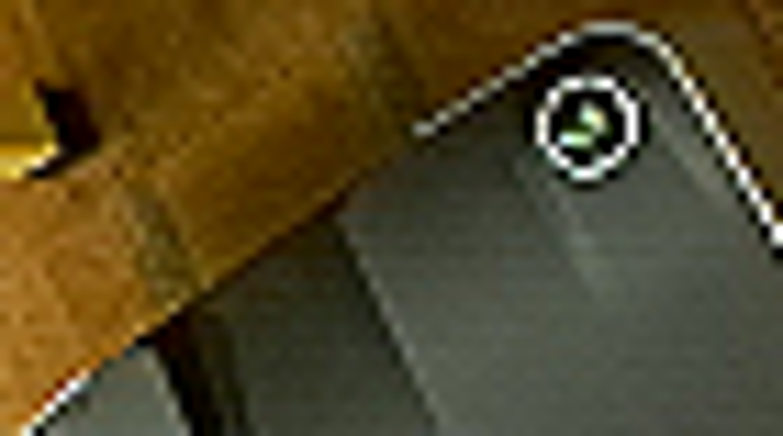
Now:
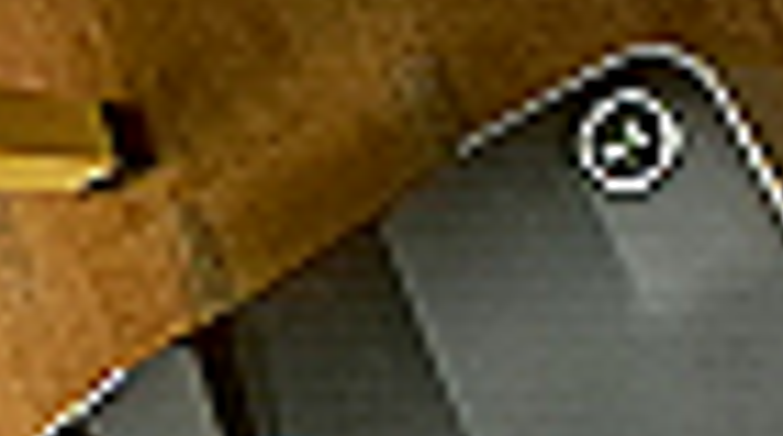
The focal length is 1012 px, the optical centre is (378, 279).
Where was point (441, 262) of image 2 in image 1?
[403, 257]
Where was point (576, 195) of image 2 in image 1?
[536, 185]
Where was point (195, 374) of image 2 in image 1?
[160, 375]
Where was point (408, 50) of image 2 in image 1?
[351, 17]
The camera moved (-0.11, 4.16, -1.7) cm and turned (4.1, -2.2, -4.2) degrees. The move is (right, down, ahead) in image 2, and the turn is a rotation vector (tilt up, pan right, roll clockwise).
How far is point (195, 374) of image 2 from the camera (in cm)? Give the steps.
Match in image 1: (160, 375)
Lens distortion: small
Corrected for the turn = (160, 375) rotated by (-4.1, 2.2, 4.2) degrees = (190, 433)
Shift in y = 433 − 374 = 59 px
Pixels from centre = 433 − 279 = 154 px
Depth = (focal length × move down − pixels from centre × move ahead) ÷ shift = (1012 × 4.16 − 154 × (-1.7)) ÷ 59 = (4209.92 − (-261.8)) ÷ 59 = 4471.72 ÷ 59 = 75.8 cm
